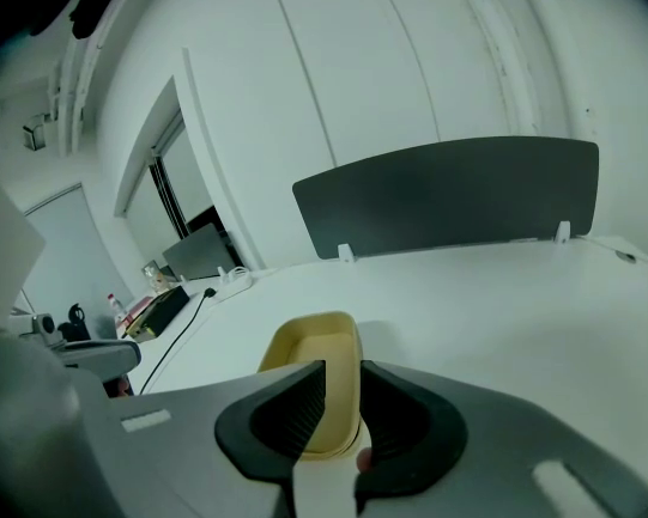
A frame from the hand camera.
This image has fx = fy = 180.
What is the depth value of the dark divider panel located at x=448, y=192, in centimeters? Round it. It's roughly 33 cm from the lens.
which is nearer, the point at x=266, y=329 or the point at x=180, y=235 The point at x=266, y=329.
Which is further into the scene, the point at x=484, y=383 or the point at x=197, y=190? The point at x=197, y=190 is further.
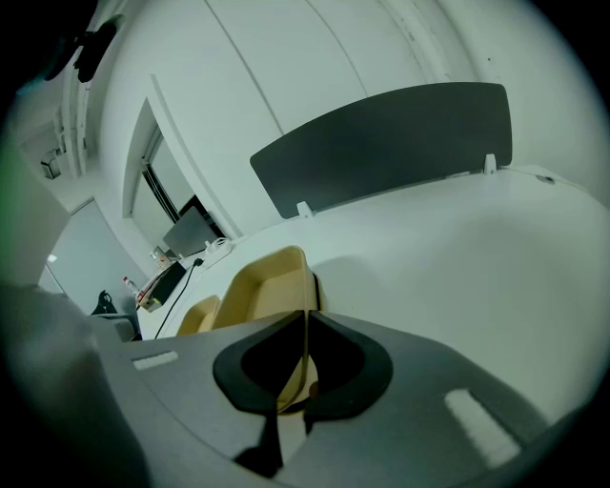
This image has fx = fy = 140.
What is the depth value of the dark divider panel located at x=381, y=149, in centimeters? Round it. It's roughly 29 cm from the lens.
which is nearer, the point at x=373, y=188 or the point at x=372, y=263 The point at x=372, y=263.
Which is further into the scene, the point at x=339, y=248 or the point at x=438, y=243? The point at x=339, y=248 is further.
